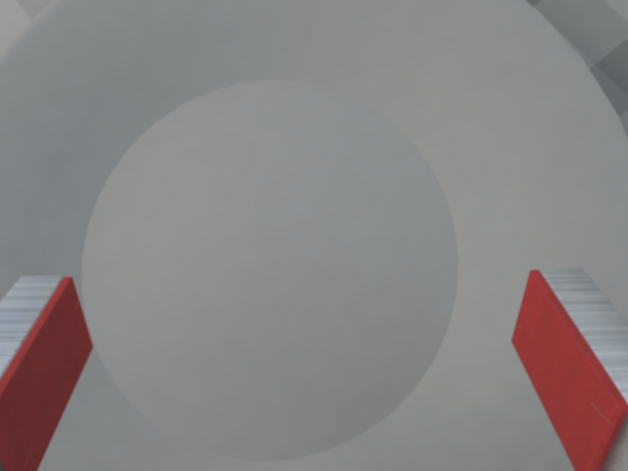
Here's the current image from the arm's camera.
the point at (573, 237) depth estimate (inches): 5.4
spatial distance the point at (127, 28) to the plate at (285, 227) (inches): 3.1
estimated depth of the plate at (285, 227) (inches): 6.3
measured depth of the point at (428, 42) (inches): 6.1
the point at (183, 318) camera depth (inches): 6.2
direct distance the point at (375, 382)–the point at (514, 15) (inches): 4.2
